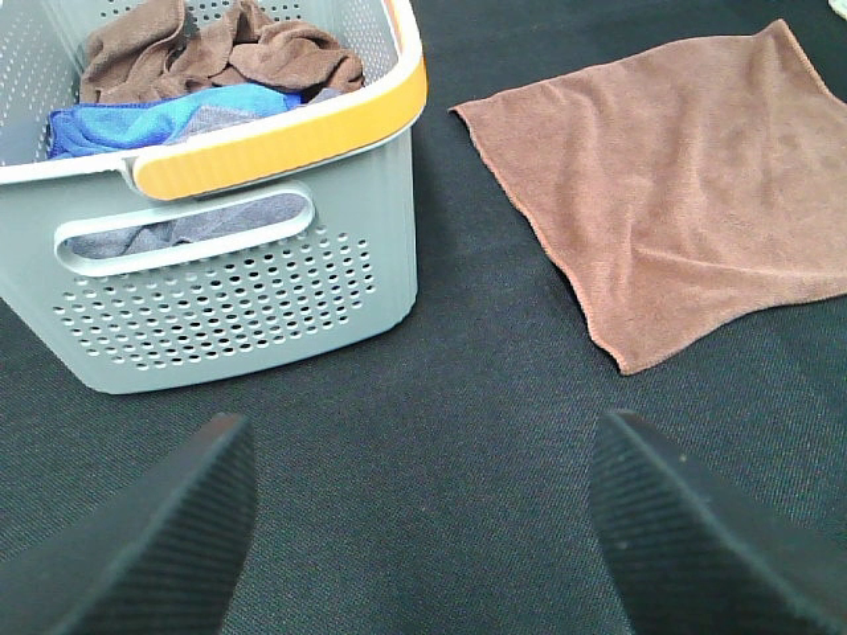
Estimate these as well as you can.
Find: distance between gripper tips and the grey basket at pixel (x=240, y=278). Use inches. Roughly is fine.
Around 10 inches to the grey basket at pixel (x=240, y=278).
